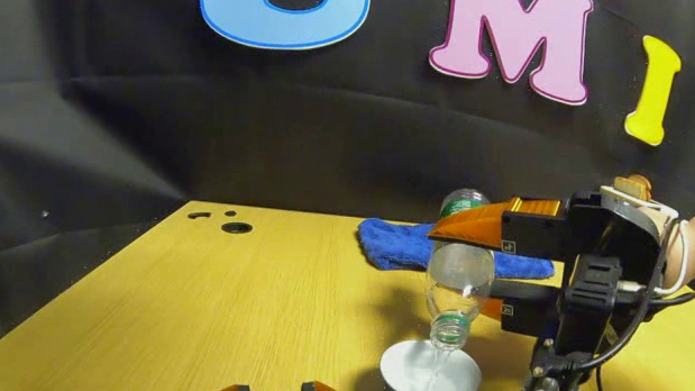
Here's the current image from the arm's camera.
A straight line from the white-lined teacup located at x=431, y=373 to the blue cloth located at x=408, y=246 would be 31.0 centimetres long.
The straight-line distance between the yellow wooden table located at x=177, y=319 and point x=325, y=236 is 34.2 centimetres.
Of the white-lined teacup located at x=431, y=373 and the yellow wooden table located at x=177, y=319, the one nearer the lens is the white-lined teacup.
The camera's distance to point x=137, y=390 comes out to 20.5 centimetres.
